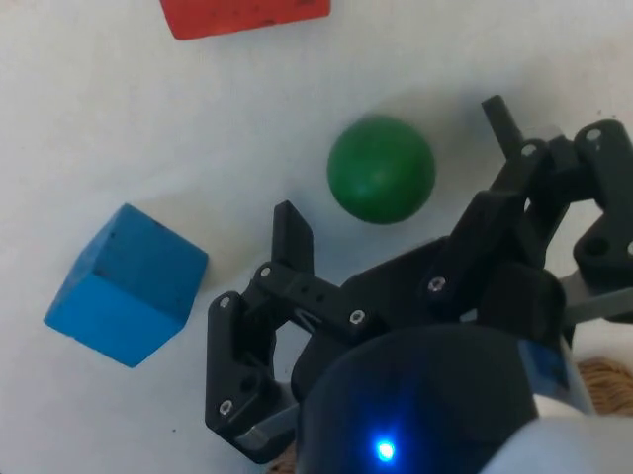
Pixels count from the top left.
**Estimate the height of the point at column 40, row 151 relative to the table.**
Approximately 0.0 centimeters

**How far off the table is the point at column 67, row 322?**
Approximately 5.0 centimeters

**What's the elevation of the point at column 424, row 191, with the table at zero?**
Approximately 3.4 centimeters

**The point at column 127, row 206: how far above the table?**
Approximately 0.0 centimeters

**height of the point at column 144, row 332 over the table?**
Approximately 5.0 centimeters

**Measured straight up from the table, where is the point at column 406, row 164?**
Approximately 3.6 centimeters

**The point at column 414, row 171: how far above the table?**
Approximately 3.6 centimeters

